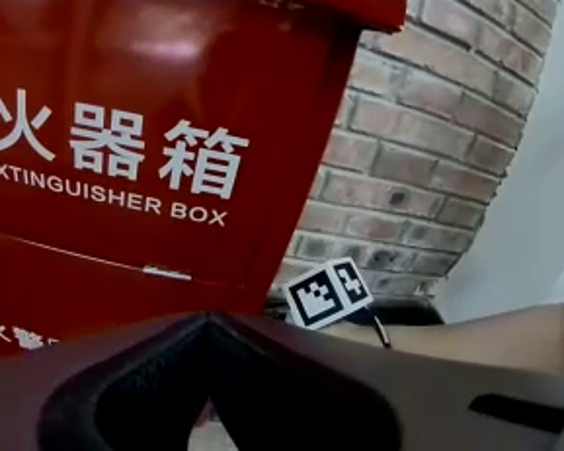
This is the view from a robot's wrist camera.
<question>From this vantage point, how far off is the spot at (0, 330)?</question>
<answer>About 0.221 m</answer>
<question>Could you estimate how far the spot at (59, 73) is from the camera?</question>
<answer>About 0.111 m</answer>
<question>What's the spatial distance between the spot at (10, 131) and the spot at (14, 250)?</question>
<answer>About 0.104 m</answer>
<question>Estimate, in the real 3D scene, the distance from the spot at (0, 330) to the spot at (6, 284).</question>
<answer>About 0.090 m</answer>
